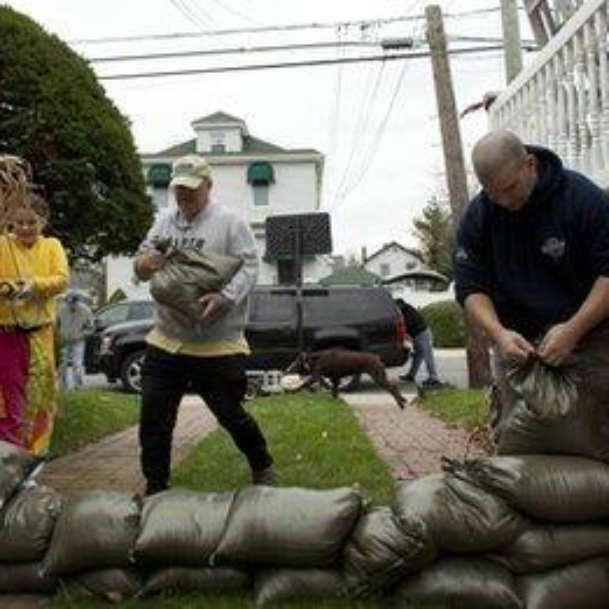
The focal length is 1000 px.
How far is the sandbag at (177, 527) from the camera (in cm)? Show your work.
Edges: (139, 527), (225, 527)
Actual size ≈ 30.9 cm
Apparent size = 225 - 139 = 86 px
Depth = focal length * actual size / apparent size = 1000 * 30.9 / 86 = 359.3 cm
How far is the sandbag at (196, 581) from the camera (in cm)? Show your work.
Edges: (143, 584), (250, 578)
Actual size ≈ 38.2 cm
Apparent size = sqrt((250 - 143)^2 + (584 - 578)^2) = 107 px
Depth = focal length * actual size / apparent size = 1000 * 38.2 / 107 = 357.0 cm
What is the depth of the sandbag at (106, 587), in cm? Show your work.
Edges: (59, 585), (141, 585)
Actual size ≈ 29.5 cm
Apparent size = 141 - 59 = 82 px
Depth = focal length * actual size / apparent size = 1000 * 29.5 / 82 = 359.8 cm
